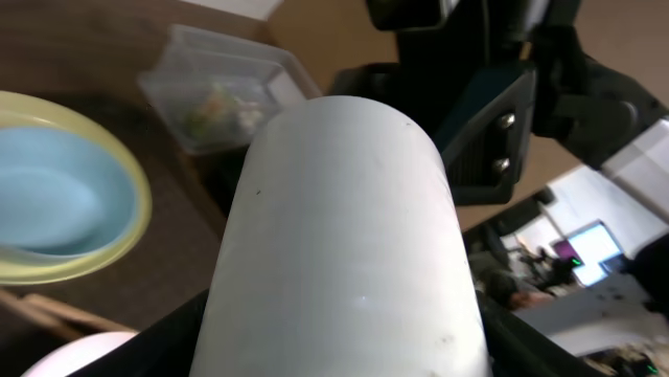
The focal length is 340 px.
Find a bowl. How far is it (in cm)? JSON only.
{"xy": [68, 197], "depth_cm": 30.8}
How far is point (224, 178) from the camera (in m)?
0.486
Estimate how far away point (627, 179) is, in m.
0.253
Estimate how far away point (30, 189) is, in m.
0.290
